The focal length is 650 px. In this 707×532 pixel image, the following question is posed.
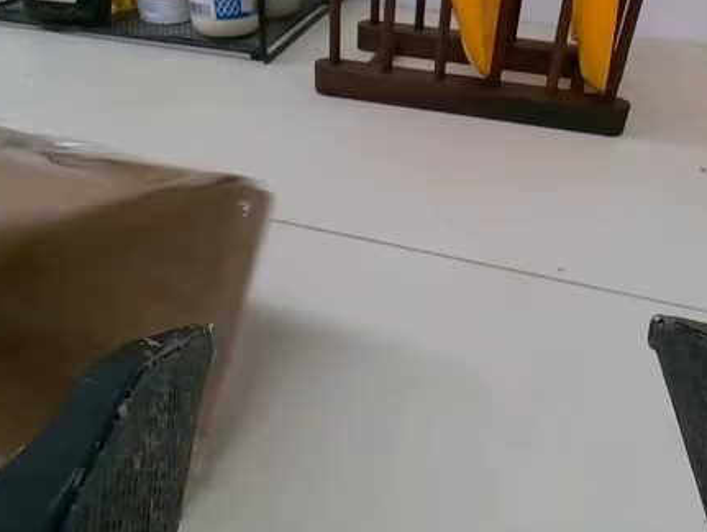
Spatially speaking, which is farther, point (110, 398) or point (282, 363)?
point (282, 363)

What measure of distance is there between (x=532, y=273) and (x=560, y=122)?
0.165m

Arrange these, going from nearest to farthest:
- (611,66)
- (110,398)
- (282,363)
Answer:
(110,398) → (282,363) → (611,66)

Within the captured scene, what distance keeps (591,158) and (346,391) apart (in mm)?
239

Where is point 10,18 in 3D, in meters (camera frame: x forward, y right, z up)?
(0.565, -0.295, 0.213)

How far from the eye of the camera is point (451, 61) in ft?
1.621

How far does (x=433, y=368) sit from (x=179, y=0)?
1.472 feet

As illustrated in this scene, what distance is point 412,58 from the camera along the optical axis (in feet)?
1.688

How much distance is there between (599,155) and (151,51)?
0.352 metres

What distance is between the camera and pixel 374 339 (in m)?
0.254

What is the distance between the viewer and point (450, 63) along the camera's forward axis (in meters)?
0.493

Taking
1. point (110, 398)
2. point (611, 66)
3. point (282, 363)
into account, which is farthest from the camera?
point (611, 66)

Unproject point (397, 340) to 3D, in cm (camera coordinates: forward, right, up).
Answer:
(25.3, 1.8, -2.9)

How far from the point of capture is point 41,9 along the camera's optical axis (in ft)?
1.779

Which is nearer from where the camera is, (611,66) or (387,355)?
(387,355)

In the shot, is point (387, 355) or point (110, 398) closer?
point (110, 398)

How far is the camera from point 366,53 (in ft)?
1.729

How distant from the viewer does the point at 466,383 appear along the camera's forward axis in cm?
23.4

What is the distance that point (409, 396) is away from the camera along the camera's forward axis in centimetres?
22.9

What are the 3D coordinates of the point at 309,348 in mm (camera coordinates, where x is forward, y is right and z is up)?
(248, -17, -32)

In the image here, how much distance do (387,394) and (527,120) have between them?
25.8cm

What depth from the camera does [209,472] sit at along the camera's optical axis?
7.95 inches

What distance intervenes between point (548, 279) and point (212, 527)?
6.96 inches
